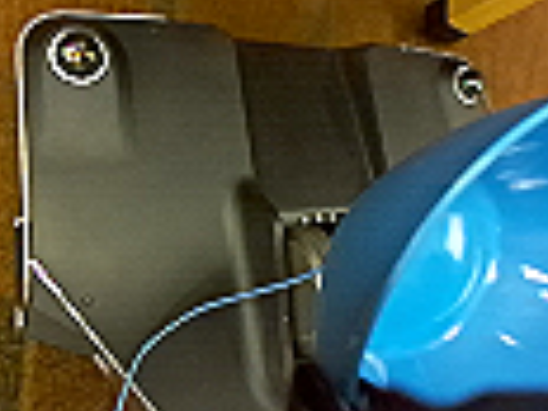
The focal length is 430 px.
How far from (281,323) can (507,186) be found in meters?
0.265

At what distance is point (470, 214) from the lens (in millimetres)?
178

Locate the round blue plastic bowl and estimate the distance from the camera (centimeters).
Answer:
[517,271], 18.3 centimeters

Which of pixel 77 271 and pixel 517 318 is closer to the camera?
pixel 517 318

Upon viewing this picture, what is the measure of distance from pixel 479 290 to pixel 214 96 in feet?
1.149

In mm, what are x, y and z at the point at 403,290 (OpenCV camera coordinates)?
(53, 35, 181)

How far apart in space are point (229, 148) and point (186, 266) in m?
0.134

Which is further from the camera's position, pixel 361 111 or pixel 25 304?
pixel 361 111

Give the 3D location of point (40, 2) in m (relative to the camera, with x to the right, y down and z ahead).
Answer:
(-0.368, -0.320, 0.649)

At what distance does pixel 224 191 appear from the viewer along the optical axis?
1.444ft

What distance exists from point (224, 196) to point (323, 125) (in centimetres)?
19.7

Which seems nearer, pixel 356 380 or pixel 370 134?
pixel 356 380

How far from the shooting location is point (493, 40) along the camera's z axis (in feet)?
3.710

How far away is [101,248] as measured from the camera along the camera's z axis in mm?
384

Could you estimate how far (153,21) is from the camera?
0.453 m

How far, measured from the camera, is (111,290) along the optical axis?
37.8cm

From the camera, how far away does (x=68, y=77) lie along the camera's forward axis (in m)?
0.397

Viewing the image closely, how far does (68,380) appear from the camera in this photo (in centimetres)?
64.0
